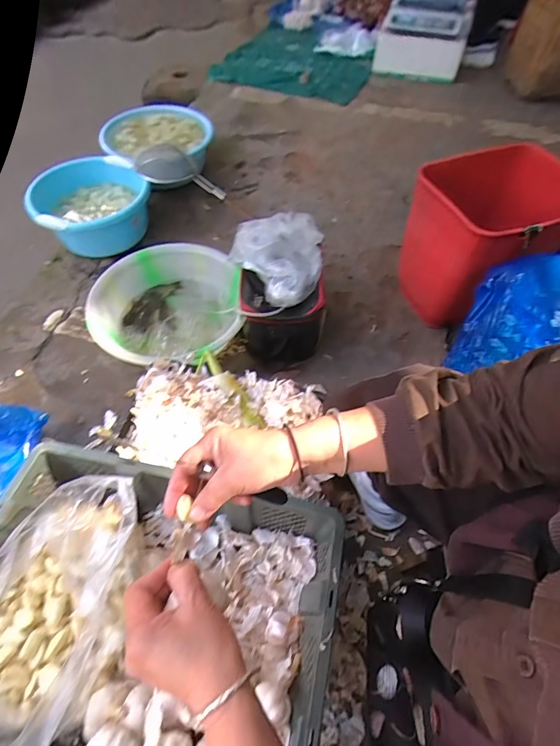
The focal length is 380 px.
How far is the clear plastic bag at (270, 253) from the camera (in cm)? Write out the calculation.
Endpoints: (281, 212), (281, 308)
Actual size ≈ 22.4 cm
Size in pixels = 308 - 212 = 96 px
Distance from the camera = focal length · actual size / size in pixels = 380 · 22.4 / 96 = 88.7 cm
